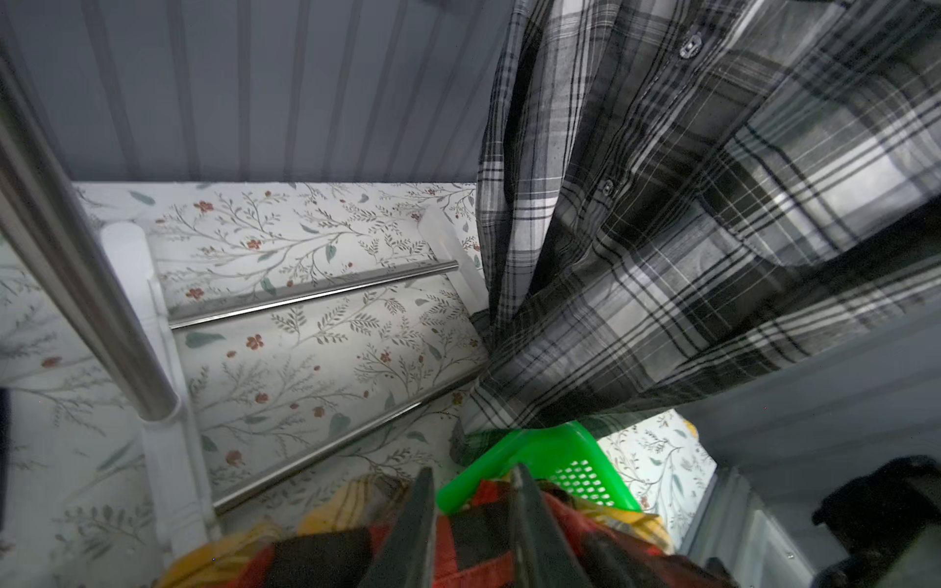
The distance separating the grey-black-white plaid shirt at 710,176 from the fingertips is 24 centimeters.
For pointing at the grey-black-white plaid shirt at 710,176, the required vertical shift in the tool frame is up.
